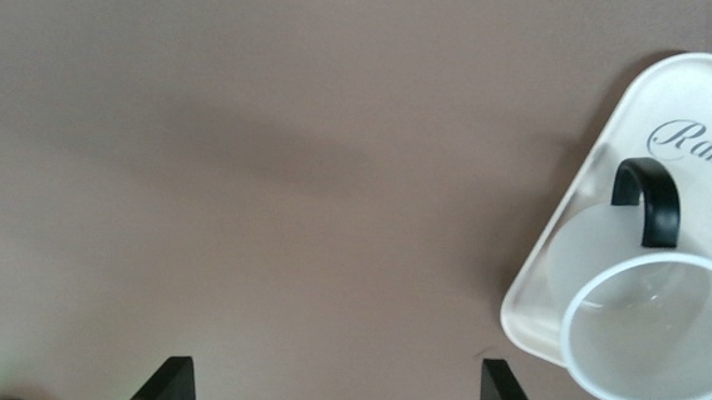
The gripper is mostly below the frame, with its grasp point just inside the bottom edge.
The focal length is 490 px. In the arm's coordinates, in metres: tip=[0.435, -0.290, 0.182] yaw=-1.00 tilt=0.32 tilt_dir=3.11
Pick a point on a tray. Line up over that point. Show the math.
Tray: at (692, 113)
Going straight down, the gripper lands at: (402, 198)
Gap right in the picture ≈ 0.170 m
Gap up in the picture ≈ 0.063 m
Picture right, in the arm's axes = (cos(yaw), sin(yaw)) = (cos(-1.00), sin(-1.00)) = (0.540, -0.841)
Picture up, in the arm's axes = (-sin(yaw), cos(yaw)) = (0.841, 0.540)
Move = gap right * picture right + gap up * picture up = 0.170 * (0.540, -0.841) + 0.063 * (0.841, 0.540) = (0.145, -0.109) m
Goal = tip + move = (0.435, -0.290) + (0.145, -0.109) = (0.580, -0.399) m
Length of the move = sqrt(0.145^2 + (-0.109)^2) = 0.181 m
Lined up before moving (within 0.02 m)? 0.181 >= 0.02, so no
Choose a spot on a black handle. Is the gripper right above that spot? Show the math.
Black handle: at (638, 176)
Going straight down, the gripper lands at: (402, 198)
Gap right in the picture ≈ 0.128 m
Gap up in the picture ≈ 0.039 m
Picture right, in the arm's axes = (cos(yaw), sin(yaw)) = (cos(-1.00), sin(-1.00)) = (0.540, -0.841)
Picture up, in the arm's axes = (-sin(yaw), cos(yaw)) = (0.841, 0.540)
Move = gap right * picture right + gap up * picture up = 0.128 * (0.540, -0.841) + 0.039 * (0.841, 0.540) = (0.102, -0.087) m
Goal = tip + move = (0.435, -0.290) + (0.102, -0.087) = (0.537, -0.377) m
Length of the move = sqrt(0.102^2 + (-0.087)^2) = 0.134 m
Lined up (within 0.02 m)? 0.134 >= 0.02, so no
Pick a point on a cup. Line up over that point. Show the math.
Cup: at (663, 326)
Going straight down, the gripper lands at: (402, 198)
Gap right in the picture ≈ 0.167 m
Gap up in the picture ≈ -0.066 m
Picture right, in the arm's axes = (cos(yaw), sin(yaw)) = (cos(-1.00), sin(-1.00)) = (0.540, -0.841)
Picture up, in the arm's axes = (-sin(yaw), cos(yaw)) = (0.841, 0.540)
Move = gap right * picture right + gap up * picture up = 0.167 * (0.540, -0.841) + (-0.066) * (0.841, 0.540) = (0.035, -0.176) m
Goal = tip + move = (0.435, -0.290) + (0.035, -0.176) = (0.470, -0.466) m
Length of the move = sqrt(0.035^2 + (-0.176)^2) = 0.179 m
Lined up before moving (within 0.02 m)? 0.179 >= 0.02, so no
